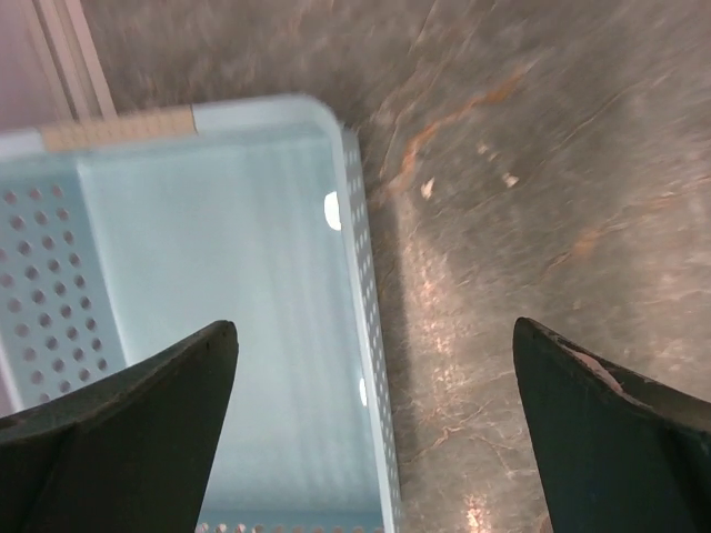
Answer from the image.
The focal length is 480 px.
Operator: At what distance from the camera does the point at (697, 263) appear? (in inches) A rough figure will do.
Robot: 10
Operator: I want to know how far the point at (259, 478) is from the camera. (in inches) A rough figure will do.
Robot: 14
Operator: From this vantage point, how far off is the point at (317, 399)? (in inches) A rough figure will do.
Robot: 13
Operator: what is distance of the point at (544, 71) to the camera
(in inches) A rough figure will do.
Robot: 10
Operator: Could you estimate how far the point at (681, 299) is from the camera? (in inches) A rough figure will do.
Robot: 11
Operator: need distance the point at (317, 399) to the point at (681, 299)
(in inches) A rough figure will do.
Robot: 9
Operator: How far back from the lens is the point at (489, 31)? (in inches) A rough figure will do.
Robot: 10
Operator: At what distance from the camera does the point at (293, 415) appear? (in inches) A rough figure will do.
Robot: 13
